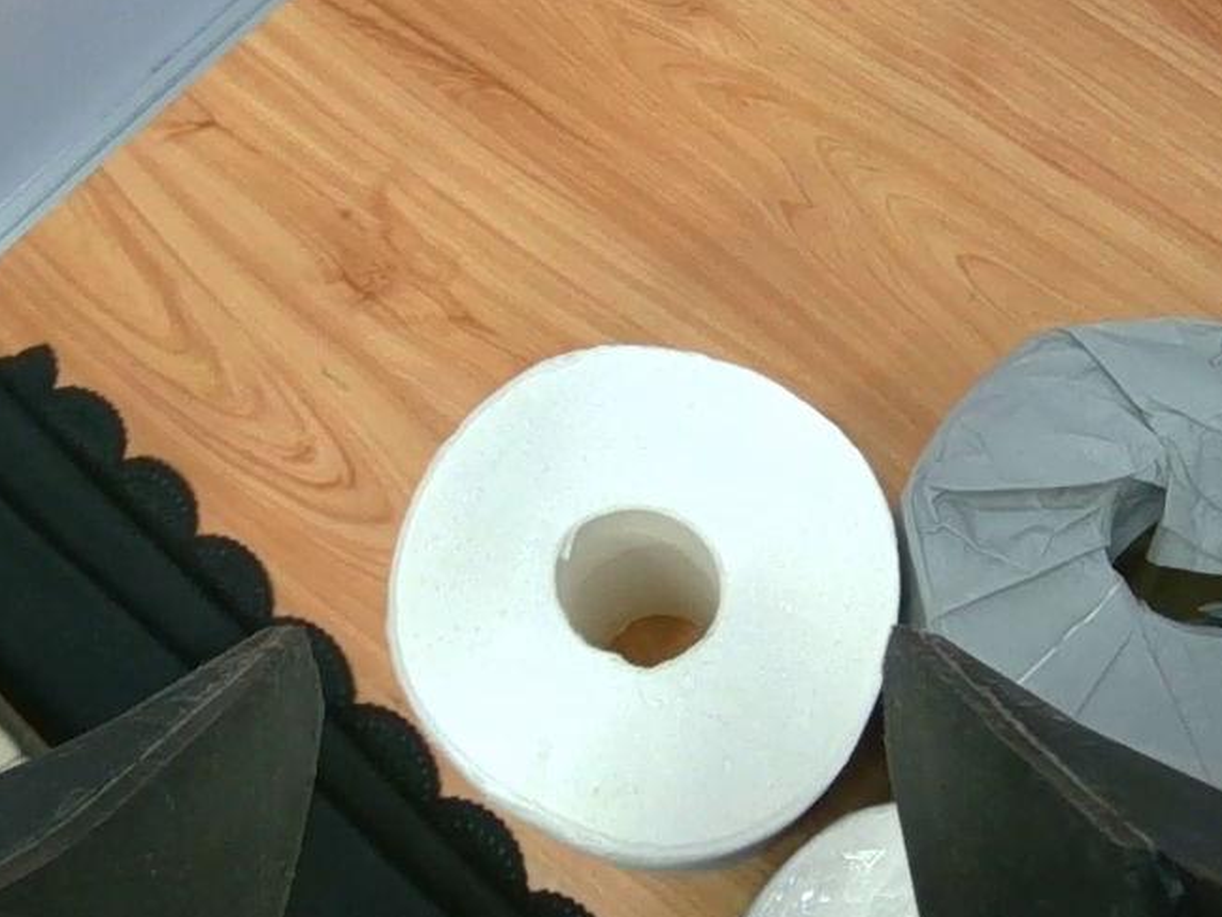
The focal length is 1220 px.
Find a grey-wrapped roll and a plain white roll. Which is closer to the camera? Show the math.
Grey-wrapped roll: at (1207, 434), depth ≈ 23.7 cm
Plain white roll: at (645, 491), depth ≈ 26.4 cm
Depths: 23.7 < 26.4
Closer to the camera: grey-wrapped roll
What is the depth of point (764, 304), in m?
0.387
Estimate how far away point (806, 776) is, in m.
0.241
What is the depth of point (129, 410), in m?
0.398
